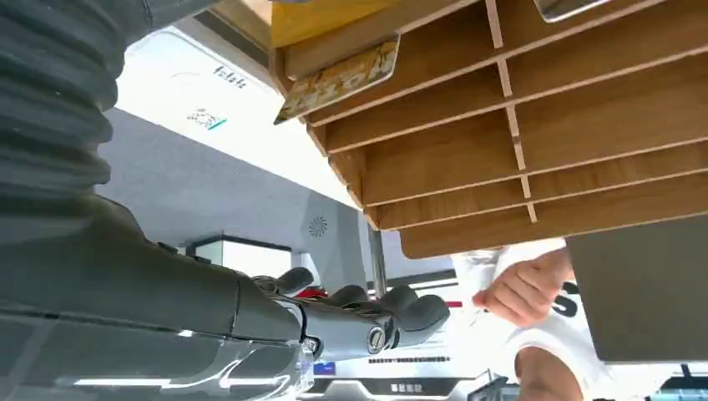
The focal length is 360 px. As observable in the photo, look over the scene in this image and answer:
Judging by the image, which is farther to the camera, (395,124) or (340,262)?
(340,262)

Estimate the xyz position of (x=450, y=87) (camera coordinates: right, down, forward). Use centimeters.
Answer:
(5.1, -6.1, 19.0)

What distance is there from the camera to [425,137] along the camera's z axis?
0.241 metres

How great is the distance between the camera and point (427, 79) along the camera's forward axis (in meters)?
0.171

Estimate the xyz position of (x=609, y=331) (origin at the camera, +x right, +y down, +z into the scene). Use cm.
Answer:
(20.6, 10.3, 28.8)

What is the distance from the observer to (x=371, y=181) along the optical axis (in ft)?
0.804

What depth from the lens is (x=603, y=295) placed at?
30.3 cm

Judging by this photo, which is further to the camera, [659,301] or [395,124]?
[659,301]

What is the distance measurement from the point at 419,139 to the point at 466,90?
2.38 inches

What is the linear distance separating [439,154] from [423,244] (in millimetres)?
73

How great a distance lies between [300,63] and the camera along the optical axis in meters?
0.175

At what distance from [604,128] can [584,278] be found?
173mm

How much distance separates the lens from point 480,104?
179 millimetres

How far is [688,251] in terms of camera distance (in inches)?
11.60

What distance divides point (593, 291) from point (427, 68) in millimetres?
259

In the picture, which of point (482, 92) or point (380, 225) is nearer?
point (482, 92)

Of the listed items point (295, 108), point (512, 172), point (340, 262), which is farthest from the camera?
point (340, 262)

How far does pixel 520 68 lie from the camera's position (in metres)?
0.176

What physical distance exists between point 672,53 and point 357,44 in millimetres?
132

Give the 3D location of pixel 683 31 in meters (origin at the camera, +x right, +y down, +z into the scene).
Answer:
(0.138, -0.072, 0.150)

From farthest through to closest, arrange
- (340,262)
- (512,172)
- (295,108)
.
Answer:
(340,262) > (512,172) > (295,108)

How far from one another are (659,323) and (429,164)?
22.6cm

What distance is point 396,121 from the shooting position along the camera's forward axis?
0.198 meters
